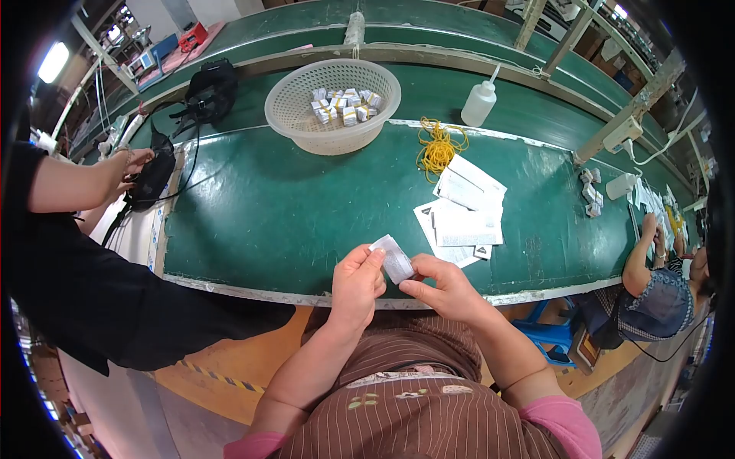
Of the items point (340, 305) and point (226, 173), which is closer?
point (340, 305)

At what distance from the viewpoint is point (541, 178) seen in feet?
1.543

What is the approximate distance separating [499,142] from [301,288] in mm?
572

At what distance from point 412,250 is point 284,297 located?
263mm

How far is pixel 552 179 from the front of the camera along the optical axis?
47.1cm

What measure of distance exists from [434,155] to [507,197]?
0.196m

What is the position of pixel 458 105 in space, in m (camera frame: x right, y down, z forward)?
(0.252, -0.349, 0.536)

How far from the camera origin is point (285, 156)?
1.627 ft

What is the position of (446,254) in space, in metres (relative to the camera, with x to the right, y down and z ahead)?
(0.157, 0.040, 0.438)

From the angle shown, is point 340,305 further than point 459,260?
No

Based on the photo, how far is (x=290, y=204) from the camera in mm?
468

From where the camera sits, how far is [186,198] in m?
0.483

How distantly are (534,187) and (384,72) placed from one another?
44.9 cm

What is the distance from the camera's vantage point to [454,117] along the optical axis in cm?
52.8

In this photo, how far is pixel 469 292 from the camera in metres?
0.278

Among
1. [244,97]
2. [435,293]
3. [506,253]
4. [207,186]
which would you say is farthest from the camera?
[244,97]

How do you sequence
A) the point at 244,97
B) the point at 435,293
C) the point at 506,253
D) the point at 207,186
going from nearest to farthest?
the point at 435,293 < the point at 506,253 < the point at 207,186 < the point at 244,97

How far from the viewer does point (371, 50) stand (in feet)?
1.690

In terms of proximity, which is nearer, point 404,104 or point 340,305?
point 340,305

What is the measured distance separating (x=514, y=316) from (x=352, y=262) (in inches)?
48.89

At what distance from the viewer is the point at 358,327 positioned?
11.59 inches

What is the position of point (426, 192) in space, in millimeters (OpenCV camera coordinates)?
(125, -85, 469)

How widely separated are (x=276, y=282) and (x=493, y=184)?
0.504 metres
